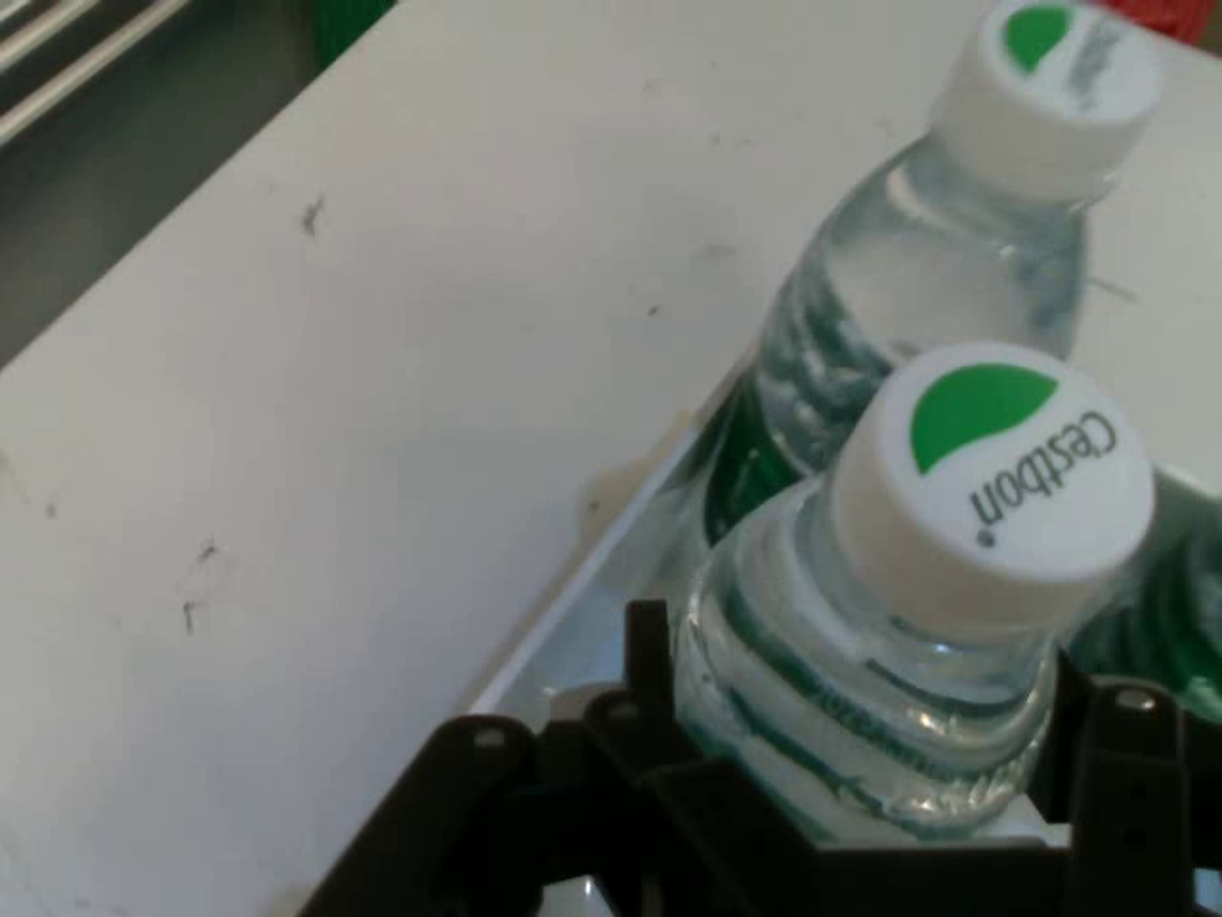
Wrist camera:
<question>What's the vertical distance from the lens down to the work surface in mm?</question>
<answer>302</answer>
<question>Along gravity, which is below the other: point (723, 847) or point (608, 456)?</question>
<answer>point (608, 456)</answer>
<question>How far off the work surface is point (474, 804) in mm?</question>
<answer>183</answer>
